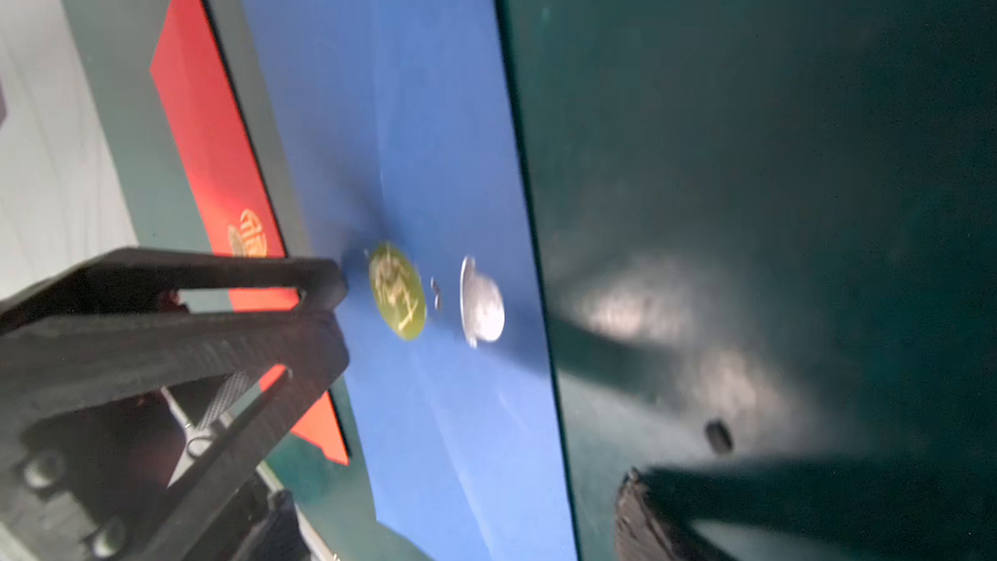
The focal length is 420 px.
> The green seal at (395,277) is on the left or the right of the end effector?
Left!
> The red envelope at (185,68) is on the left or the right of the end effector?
Left!
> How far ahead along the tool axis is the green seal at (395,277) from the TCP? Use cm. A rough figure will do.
I'd say 6 centimeters.
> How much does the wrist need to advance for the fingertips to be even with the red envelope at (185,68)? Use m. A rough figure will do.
The red envelope at (185,68) is 0.17 meters ahead.
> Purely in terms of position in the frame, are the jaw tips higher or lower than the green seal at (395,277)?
The jaw tips are lower in the frame.
